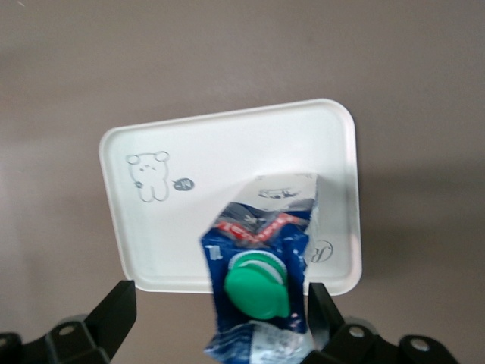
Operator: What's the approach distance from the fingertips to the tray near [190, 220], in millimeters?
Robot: ~198 millimeters
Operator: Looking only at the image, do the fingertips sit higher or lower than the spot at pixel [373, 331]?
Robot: higher
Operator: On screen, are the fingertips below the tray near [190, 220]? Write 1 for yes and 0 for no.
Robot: 1
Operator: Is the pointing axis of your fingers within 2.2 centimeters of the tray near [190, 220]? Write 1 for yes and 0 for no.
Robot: 0
